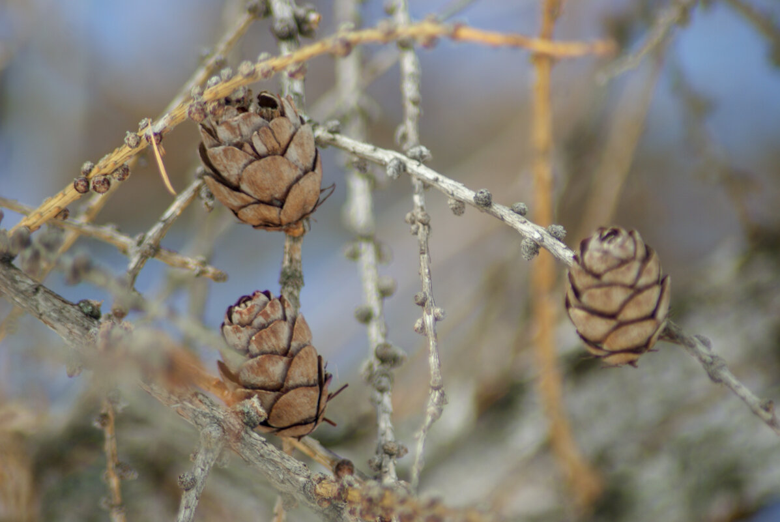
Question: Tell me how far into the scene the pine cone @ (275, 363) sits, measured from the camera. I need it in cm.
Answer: 13.3 cm.

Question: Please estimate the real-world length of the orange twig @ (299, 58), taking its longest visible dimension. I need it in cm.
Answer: 10.6 cm.

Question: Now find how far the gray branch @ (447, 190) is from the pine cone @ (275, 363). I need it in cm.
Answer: 4.4 cm.

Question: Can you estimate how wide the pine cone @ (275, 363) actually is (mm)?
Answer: 16 mm.

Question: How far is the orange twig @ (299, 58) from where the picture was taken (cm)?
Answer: 13.1 cm.

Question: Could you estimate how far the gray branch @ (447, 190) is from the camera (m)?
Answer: 0.144 m.

